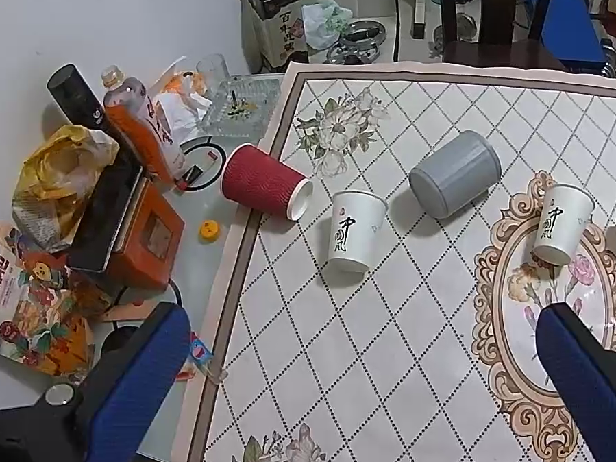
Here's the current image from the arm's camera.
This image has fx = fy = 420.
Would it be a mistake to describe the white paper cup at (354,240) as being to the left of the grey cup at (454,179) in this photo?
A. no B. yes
A. no
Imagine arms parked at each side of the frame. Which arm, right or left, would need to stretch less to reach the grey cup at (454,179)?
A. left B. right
B. right
